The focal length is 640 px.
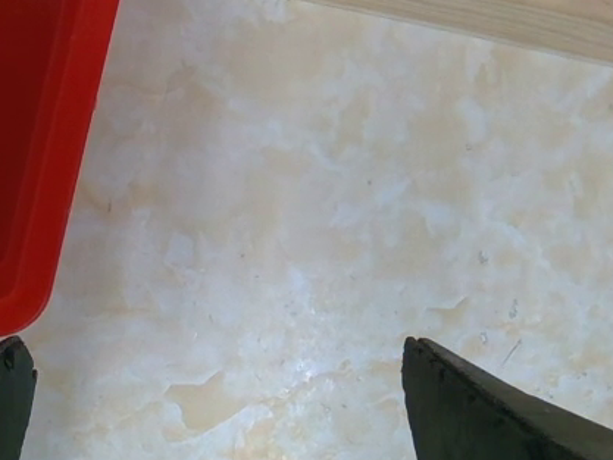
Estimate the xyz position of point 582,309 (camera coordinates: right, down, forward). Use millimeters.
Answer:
(164, 48, 404)

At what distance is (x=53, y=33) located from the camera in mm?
281

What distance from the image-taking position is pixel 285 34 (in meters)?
0.33

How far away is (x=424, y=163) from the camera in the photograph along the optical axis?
0.36 metres

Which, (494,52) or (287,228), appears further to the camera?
(494,52)

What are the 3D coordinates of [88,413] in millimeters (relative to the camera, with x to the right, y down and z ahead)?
(-106, 90, 294)

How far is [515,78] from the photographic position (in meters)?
0.38

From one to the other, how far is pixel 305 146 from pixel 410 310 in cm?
10.9

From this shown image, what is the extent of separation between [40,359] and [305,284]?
5.44 inches

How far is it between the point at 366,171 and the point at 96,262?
149 millimetres

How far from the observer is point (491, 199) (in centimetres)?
37.7

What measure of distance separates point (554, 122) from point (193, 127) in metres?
0.21

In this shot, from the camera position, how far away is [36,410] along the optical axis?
284 millimetres

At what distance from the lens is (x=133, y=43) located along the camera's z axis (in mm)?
298

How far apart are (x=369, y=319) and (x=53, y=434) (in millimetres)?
174

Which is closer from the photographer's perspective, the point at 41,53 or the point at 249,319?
the point at 41,53

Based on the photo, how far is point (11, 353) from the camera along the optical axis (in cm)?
12.4

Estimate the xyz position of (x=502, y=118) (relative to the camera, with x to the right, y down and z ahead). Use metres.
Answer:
(0.107, -0.062, 0.378)

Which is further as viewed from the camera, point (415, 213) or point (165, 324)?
point (415, 213)

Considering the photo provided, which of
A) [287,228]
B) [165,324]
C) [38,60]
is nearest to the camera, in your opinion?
[38,60]

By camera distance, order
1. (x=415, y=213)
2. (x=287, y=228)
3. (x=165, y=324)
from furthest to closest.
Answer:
(x=415, y=213), (x=287, y=228), (x=165, y=324)

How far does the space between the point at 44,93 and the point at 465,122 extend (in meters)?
0.22

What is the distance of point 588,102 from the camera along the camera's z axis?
400 mm
